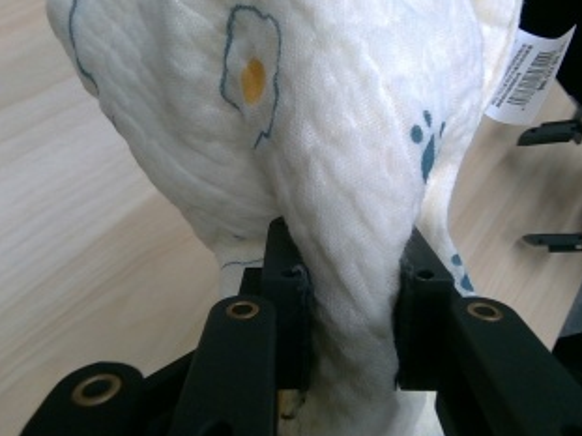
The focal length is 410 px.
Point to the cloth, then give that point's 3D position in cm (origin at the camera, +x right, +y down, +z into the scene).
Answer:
(347, 184), at (1.0, -0.6, 7.5)

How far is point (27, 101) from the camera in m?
0.212

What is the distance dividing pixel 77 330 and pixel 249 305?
0.530 feet

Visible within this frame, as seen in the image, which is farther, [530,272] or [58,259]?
[530,272]

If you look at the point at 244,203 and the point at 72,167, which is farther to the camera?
the point at 72,167

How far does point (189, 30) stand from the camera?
0.083 m

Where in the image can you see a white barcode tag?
(532, 72)

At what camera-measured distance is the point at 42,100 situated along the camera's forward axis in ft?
0.704

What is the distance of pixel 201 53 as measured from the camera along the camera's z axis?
84 millimetres

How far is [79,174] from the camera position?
8.41 inches

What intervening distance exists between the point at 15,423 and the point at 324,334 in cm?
17.6

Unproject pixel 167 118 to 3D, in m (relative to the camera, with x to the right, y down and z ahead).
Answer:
(-0.028, -0.022, 0.092)

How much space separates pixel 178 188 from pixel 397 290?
0.055 meters

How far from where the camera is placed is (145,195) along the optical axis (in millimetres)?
224

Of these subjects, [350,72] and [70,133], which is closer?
[350,72]

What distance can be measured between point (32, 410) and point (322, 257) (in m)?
0.181

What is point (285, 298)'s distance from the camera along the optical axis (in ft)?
0.252

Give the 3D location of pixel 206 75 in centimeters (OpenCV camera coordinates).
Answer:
(-1.8, -3.0, 8.6)

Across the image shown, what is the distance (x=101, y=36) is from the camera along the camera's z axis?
0.089 metres
